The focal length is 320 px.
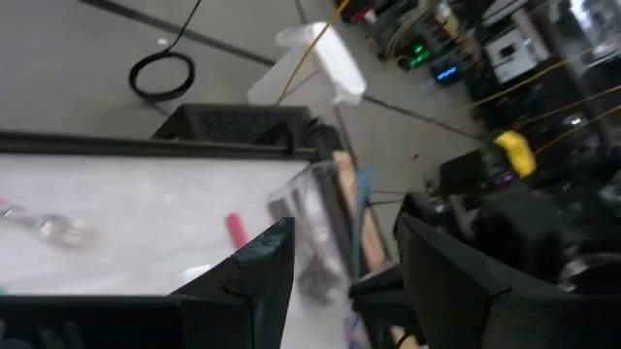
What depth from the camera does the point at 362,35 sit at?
4034 mm

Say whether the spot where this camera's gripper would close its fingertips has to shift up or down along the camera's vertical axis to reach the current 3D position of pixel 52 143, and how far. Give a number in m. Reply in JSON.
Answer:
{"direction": "up", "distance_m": 0.057}

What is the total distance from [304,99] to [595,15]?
4897mm

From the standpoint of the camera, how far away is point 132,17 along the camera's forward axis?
1.564m

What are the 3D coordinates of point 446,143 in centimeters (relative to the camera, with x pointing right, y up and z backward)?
(214.1, 53.9, -501.8)

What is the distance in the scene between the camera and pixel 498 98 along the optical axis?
5223mm

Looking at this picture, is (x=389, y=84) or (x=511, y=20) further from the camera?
(x=511, y=20)

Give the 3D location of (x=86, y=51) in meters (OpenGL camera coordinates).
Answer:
(-0.962, 0.536, -1.323)

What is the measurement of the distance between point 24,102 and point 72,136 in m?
1.045

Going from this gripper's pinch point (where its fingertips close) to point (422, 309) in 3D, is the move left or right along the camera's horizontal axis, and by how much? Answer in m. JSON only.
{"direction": "right", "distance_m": 0.019}

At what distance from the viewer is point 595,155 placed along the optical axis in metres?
0.814

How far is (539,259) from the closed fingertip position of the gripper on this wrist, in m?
0.152

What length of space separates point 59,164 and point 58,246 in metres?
0.095

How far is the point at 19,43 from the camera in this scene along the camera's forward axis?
115.1 cm

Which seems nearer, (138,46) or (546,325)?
(546,325)

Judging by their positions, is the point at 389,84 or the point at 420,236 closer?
the point at 420,236

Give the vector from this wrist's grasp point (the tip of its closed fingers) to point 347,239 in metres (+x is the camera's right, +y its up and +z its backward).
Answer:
(0.067, -0.119, -0.586)

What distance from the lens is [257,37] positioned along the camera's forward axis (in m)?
2.327

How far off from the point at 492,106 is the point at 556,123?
963mm

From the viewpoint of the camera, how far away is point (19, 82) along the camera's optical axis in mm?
1101

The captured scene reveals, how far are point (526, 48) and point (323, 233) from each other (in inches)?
221.70

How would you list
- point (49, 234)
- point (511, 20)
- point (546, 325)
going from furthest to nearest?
point (511, 20) → point (49, 234) → point (546, 325)

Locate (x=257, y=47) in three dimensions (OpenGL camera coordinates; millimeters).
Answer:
(-403, 943, -2277)

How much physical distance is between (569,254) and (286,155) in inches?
20.53

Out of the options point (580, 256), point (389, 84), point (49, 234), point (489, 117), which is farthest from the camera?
point (489, 117)

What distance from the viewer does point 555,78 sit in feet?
15.108

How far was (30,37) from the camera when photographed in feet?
3.884
